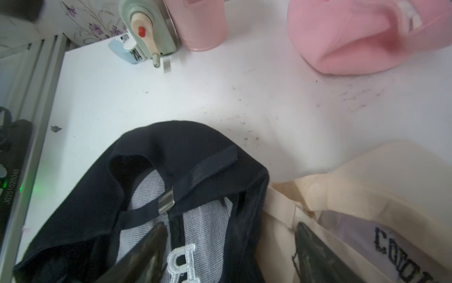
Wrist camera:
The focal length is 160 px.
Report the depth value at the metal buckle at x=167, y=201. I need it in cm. 13.4
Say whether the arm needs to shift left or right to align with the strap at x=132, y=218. left
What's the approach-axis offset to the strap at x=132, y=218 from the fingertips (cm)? 4.0
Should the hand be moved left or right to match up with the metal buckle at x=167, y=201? left
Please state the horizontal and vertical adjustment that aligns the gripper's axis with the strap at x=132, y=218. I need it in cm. left by 9.1; down by 4.1
